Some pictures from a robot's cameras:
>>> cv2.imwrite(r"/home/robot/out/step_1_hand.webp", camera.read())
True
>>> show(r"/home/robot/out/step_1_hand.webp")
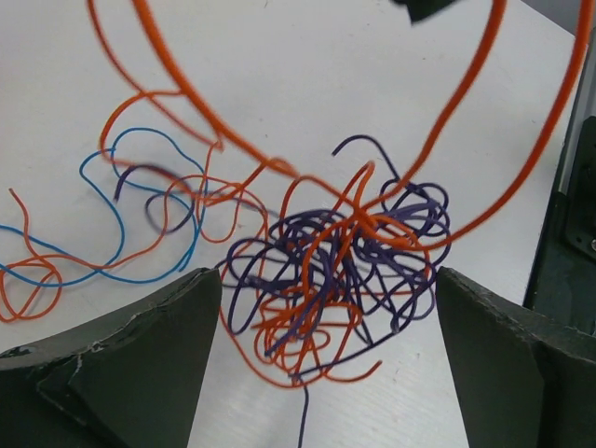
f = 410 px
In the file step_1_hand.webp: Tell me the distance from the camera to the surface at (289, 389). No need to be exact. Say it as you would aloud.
ten inches

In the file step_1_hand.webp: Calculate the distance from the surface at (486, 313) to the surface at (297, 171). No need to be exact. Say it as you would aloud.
ten inches

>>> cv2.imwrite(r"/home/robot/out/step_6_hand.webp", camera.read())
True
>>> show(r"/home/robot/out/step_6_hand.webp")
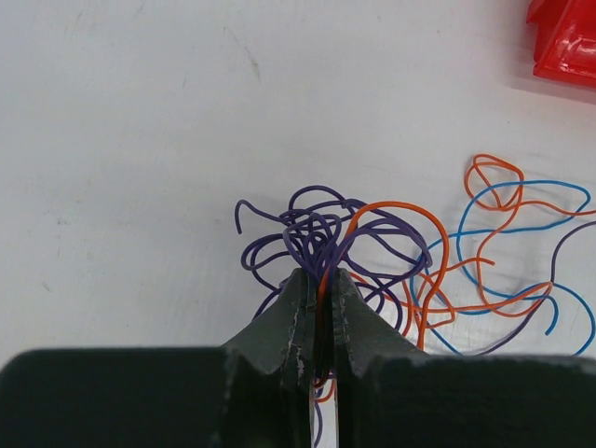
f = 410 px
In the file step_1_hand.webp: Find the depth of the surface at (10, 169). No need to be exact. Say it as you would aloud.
eleven inches

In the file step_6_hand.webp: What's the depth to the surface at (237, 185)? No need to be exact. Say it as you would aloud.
ten inches

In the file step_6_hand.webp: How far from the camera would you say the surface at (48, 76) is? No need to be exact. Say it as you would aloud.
eleven inches

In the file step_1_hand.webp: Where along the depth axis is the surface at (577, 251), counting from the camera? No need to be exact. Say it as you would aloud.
fourteen inches

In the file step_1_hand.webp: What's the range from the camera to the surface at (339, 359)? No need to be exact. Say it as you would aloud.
eleven inches

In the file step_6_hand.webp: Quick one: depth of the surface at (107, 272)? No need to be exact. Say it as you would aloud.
ten inches

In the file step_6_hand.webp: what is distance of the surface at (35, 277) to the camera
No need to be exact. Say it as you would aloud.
ten inches

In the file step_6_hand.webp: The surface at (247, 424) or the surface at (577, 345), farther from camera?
the surface at (577, 345)

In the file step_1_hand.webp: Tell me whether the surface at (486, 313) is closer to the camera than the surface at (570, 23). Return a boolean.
true

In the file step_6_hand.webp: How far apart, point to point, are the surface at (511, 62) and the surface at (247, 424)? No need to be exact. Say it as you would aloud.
twelve inches

